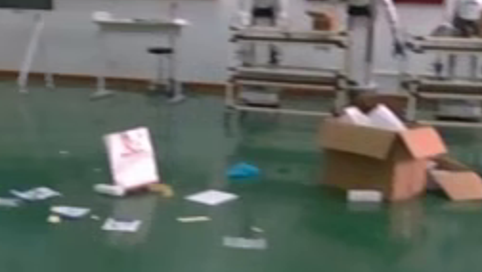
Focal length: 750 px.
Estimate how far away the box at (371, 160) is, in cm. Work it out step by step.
Physical span ~ 61.0 cm
Endpoints: (321, 155), (428, 166)
Span in the image = sqrt((428 - 321)**2 + (166 - 155)**2) = 108 px
Distance from the camera = focal length * physical span / span in the image = 750 * 61.0 / 108 = 423.6 cm
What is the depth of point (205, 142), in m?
5.577
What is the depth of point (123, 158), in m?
4.104
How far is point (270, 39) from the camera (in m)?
6.429
